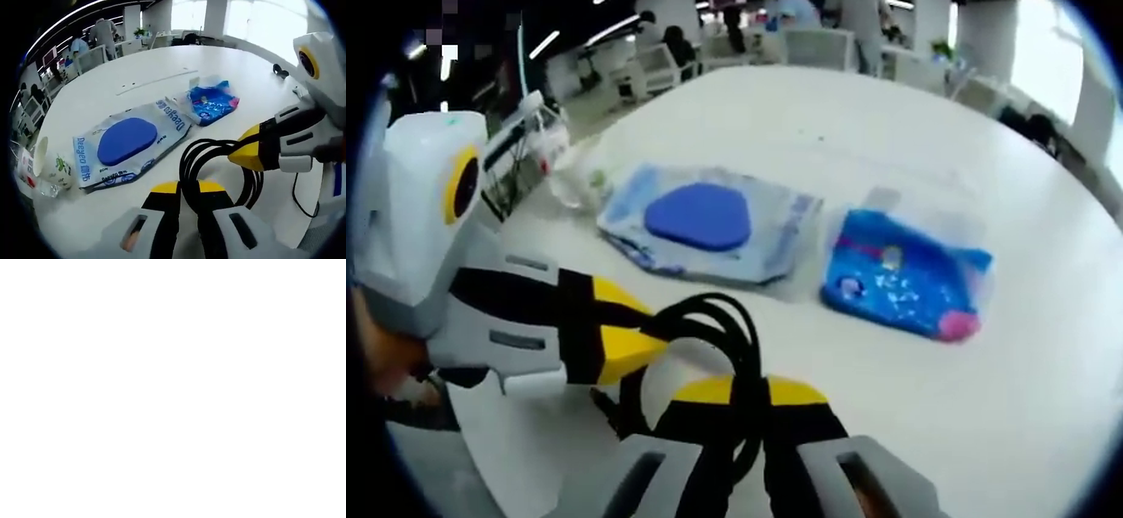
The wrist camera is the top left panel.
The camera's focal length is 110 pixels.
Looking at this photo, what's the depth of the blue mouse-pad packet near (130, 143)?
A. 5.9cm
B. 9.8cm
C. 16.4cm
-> C
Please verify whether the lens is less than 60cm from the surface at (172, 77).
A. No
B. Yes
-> B
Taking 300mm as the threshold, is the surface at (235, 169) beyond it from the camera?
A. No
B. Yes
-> A
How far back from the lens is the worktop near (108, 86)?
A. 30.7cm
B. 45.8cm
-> A
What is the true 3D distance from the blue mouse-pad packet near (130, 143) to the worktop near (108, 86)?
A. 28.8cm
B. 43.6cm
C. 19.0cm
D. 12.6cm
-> A
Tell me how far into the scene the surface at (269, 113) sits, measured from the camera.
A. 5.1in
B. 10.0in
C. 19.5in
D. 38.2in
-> B
